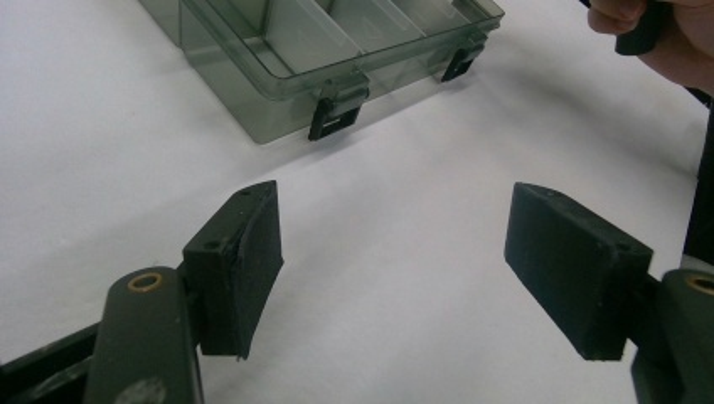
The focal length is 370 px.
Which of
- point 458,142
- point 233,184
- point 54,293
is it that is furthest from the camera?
point 458,142

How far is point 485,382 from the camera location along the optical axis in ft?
0.49

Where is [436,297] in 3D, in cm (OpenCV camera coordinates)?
(3.5, 4.2, 16.2)

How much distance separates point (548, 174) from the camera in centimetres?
24.6

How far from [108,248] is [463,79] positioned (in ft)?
0.79

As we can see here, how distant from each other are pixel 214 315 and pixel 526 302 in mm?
159

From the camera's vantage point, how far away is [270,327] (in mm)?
129

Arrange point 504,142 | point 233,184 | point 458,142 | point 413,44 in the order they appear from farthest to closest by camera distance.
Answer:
1. point 504,142
2. point 458,142
3. point 413,44
4. point 233,184

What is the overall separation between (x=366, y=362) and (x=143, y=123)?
0.13m

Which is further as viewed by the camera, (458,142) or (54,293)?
(458,142)

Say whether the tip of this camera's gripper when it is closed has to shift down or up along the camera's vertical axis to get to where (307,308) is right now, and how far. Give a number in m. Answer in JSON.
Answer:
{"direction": "down", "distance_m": 0.038}

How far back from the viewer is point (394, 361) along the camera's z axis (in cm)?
14.0

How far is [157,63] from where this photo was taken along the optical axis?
169 mm

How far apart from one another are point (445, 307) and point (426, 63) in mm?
139

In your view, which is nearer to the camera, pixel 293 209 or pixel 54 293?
pixel 54 293

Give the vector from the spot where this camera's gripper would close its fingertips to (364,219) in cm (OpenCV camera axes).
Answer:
(-0.6, 0.6, 5.7)

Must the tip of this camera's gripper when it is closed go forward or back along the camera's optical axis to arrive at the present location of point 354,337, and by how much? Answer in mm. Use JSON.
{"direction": "forward", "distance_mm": 27}

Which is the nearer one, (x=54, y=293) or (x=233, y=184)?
(x=54, y=293)

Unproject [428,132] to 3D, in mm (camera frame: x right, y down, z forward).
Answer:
(43, -42, 219)

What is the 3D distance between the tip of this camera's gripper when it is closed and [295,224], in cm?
5.6

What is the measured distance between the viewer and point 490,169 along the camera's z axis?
0.22m

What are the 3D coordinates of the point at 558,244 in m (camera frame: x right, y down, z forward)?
(0.039, 0.008, 0.070)

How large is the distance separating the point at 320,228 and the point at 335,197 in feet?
0.06

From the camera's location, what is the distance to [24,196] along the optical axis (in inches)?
4.74

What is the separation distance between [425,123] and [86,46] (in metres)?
0.17

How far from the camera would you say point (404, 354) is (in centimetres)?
14.4

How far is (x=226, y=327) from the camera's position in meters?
0.07
